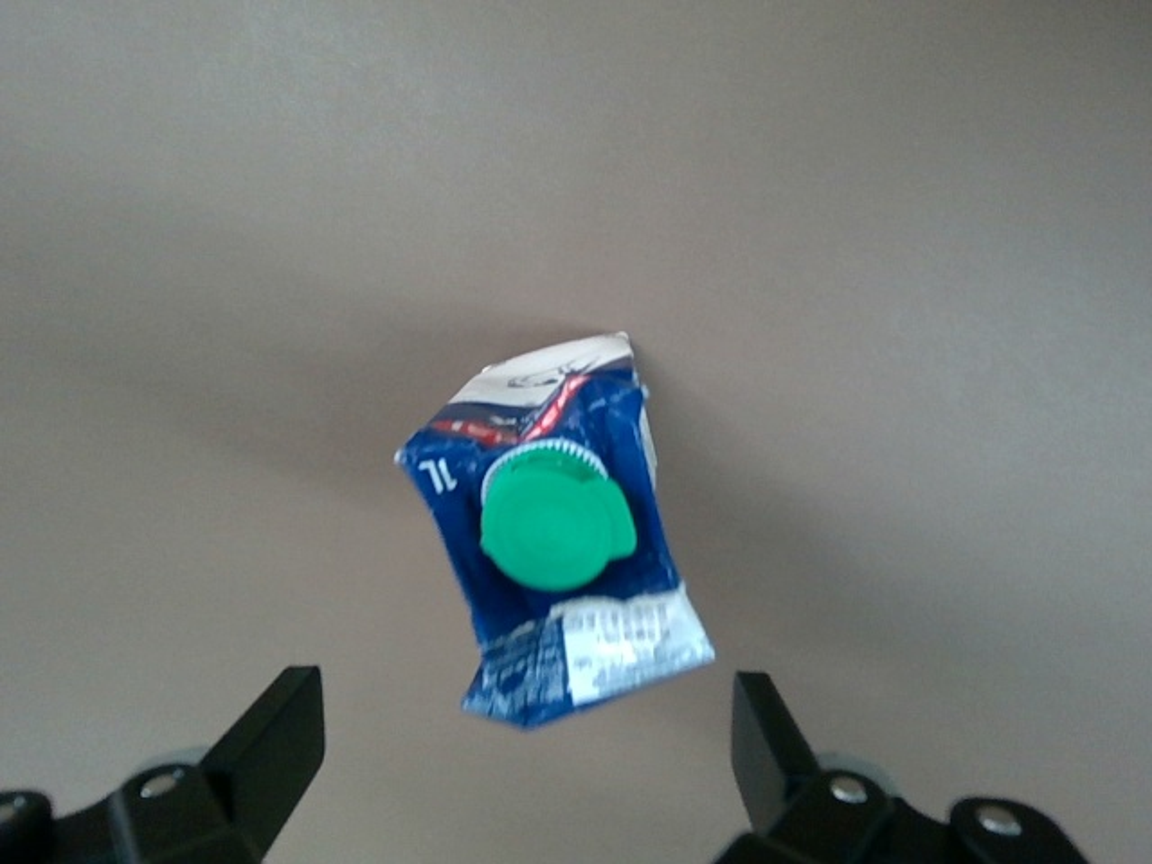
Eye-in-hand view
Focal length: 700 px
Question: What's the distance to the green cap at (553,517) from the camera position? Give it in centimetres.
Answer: 16.1 cm.

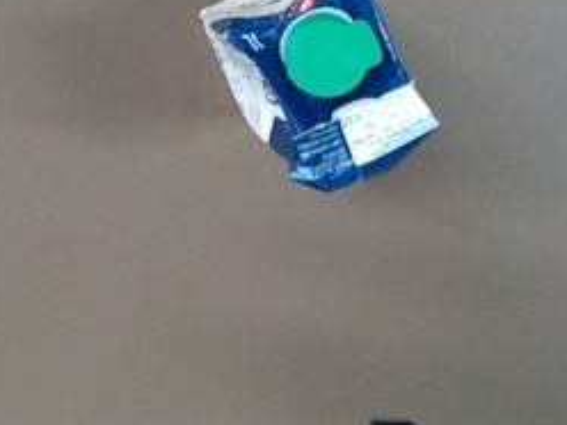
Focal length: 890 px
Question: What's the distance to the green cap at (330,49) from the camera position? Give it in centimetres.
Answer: 34.0 cm.

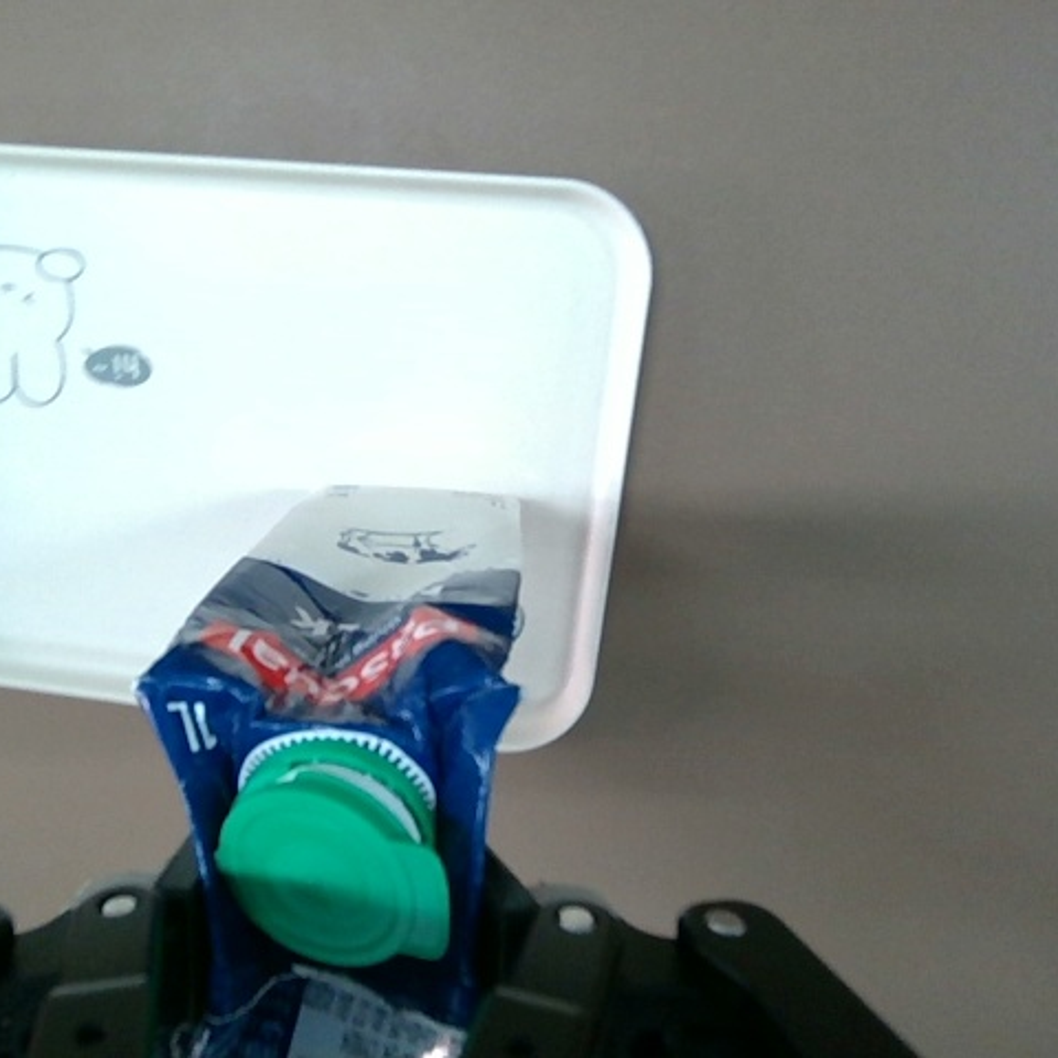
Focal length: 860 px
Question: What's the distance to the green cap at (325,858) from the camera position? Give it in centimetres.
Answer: 11.6 cm.

